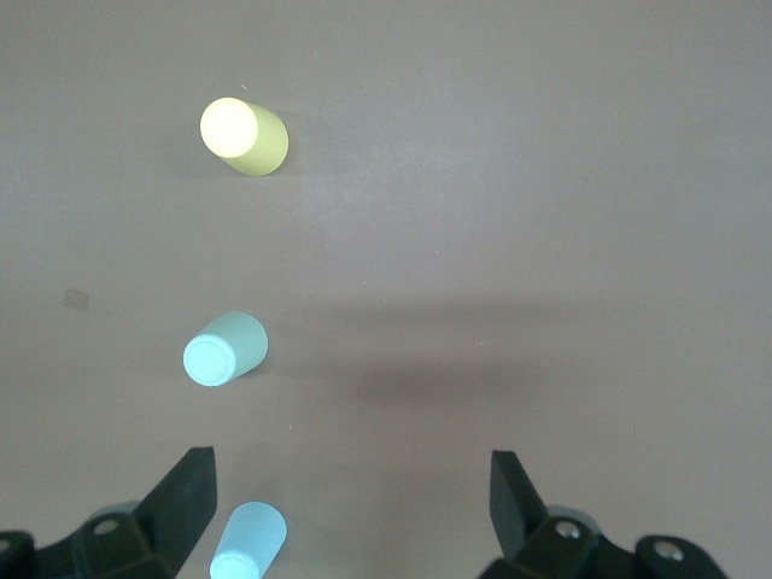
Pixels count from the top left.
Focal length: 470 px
> As seen from the camera, a string stretched from the yellow cup at (x=243, y=133) to the gripper would run in which direction, left or right? Return JSON.
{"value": "right"}
> Gust hitting the light blue cup at (x=232, y=344) on its centre-facing side: would it move left or right in the photo? Return JSON.
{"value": "left"}
> If the light blue cup at (x=232, y=344) were pushed directly away from the centre of the photo, which way would it move in the image, left or right? Return JSON.
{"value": "left"}
